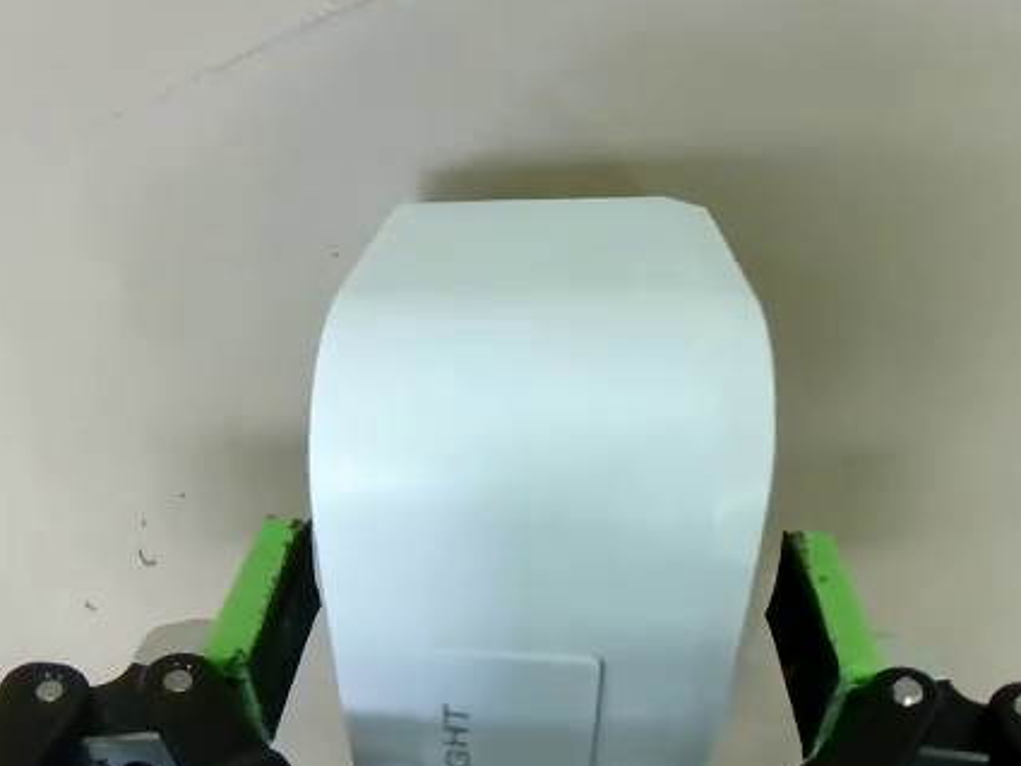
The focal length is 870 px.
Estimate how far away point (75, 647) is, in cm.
18.9
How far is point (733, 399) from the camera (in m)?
0.083
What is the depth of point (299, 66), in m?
0.139
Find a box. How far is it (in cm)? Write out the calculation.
Location: (541, 407)
Edges: (311, 511), (767, 511)
Apparent size = 767 - 311 = 456 px
True size ≈ 4.7 cm
Depth = focal length × true size / apparent size = 870 × 4.7 / 456 = 9.0 cm
